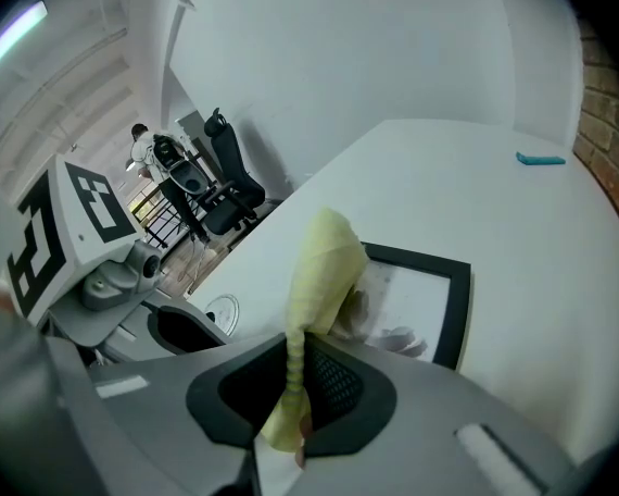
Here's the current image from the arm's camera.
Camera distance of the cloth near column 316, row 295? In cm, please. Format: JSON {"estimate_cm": 10.2}
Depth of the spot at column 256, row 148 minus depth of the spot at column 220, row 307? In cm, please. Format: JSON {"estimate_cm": 113.0}
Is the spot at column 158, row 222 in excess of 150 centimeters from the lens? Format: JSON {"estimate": true}
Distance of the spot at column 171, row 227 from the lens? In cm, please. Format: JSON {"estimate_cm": 253.0}
